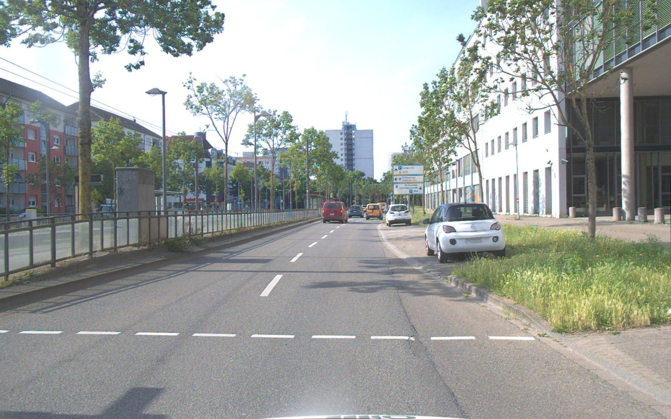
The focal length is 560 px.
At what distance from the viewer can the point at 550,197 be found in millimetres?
37109

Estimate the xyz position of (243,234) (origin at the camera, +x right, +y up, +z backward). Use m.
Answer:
(-4.38, -1.22, -25.33)

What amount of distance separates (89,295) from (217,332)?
3.97 meters

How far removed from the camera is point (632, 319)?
6.60m

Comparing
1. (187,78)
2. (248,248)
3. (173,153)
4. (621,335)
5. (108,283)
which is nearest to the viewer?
(621,335)

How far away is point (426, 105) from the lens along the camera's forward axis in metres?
25.3

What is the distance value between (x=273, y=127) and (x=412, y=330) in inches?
1258

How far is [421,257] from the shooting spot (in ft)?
51.8

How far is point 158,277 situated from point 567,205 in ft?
101

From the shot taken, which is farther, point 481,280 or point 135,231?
point 135,231

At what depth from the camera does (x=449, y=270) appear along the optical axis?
1266 centimetres

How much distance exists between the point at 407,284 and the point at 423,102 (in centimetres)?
1665

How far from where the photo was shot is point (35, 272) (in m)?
10.5

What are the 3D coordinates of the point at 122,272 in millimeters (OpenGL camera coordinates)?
(-4709, -1374, -12153)

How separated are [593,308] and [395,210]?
33.7 metres

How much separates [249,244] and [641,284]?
16013 mm

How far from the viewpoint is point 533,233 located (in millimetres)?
17273

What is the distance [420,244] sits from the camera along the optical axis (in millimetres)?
20634

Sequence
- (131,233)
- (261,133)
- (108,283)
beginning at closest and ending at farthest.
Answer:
(108,283) → (131,233) → (261,133)

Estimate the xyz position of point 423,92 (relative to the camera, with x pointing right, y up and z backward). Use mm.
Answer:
(3837, 5061, -26281)

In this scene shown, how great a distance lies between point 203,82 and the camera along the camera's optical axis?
2521cm

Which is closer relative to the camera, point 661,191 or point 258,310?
point 258,310

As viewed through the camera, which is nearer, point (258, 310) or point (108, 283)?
point (258, 310)
